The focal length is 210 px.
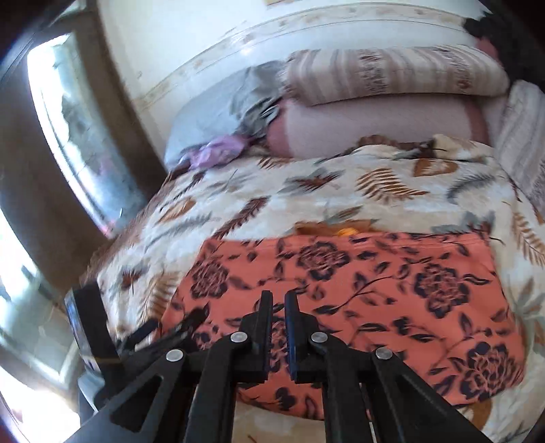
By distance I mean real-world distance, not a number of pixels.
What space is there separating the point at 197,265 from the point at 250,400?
24.9 centimetres

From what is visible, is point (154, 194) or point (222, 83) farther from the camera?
point (154, 194)

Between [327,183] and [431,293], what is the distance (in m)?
0.350

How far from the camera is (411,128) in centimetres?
45.8

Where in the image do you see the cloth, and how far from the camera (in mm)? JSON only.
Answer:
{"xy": [391, 279], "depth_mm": 230}

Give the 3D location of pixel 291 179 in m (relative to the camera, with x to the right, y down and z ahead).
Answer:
(0.039, -0.161, 0.545)

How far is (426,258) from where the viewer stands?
0.756 ft

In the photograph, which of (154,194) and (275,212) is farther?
(154,194)

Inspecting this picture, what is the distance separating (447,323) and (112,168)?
4.622 feet

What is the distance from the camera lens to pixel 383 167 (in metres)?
0.462

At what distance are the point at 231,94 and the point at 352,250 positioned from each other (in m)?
0.786

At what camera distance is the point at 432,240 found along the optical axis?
0.818 feet

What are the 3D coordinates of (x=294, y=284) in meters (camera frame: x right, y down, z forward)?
(0.024, 0.059, 0.272)

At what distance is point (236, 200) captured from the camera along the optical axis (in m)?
0.521

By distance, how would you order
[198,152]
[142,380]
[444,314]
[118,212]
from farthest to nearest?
[118,212], [198,152], [444,314], [142,380]

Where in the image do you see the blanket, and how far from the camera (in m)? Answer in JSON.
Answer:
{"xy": [306, 198], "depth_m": 0.449}

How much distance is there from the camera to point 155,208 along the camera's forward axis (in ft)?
2.307

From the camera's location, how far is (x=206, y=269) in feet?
1.109

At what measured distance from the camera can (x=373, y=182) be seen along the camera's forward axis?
0.429 m
